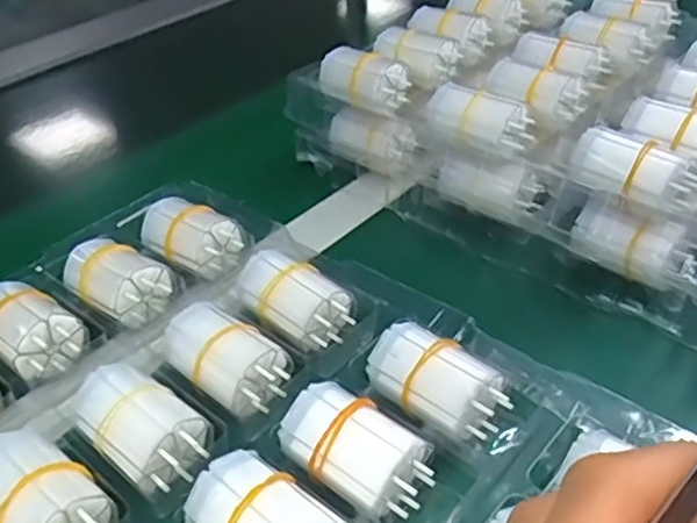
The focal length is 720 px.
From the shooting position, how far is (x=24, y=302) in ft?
1.233

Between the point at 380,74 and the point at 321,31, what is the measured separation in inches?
45.39

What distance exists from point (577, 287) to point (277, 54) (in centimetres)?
130.5

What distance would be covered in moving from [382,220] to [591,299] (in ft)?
0.488

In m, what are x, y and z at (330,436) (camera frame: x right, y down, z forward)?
(-0.008, 0.073, 0.301)

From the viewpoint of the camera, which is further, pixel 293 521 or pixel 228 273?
pixel 228 273

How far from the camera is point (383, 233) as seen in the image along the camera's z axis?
486 mm

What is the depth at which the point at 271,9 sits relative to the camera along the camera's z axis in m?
1.534

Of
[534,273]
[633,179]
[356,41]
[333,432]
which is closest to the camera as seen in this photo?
[333,432]

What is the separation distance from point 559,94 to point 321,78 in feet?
0.528

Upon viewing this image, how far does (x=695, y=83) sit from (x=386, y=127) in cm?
19.5

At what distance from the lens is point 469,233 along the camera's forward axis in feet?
1.481

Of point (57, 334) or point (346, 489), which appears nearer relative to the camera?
point (346, 489)

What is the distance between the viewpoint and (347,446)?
298mm

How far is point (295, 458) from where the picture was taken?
30.8cm

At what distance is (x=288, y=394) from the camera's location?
345mm

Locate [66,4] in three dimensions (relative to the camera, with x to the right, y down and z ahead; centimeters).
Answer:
(-55.8, -51.0, 142.4)

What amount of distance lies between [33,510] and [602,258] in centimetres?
31.2

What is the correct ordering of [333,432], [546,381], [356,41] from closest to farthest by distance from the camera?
[333,432], [546,381], [356,41]

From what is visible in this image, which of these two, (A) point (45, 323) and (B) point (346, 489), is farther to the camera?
(A) point (45, 323)

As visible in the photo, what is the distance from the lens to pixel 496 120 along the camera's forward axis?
42.7 cm

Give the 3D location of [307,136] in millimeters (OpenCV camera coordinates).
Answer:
(-29, -88, 506)

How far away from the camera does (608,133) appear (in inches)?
15.48
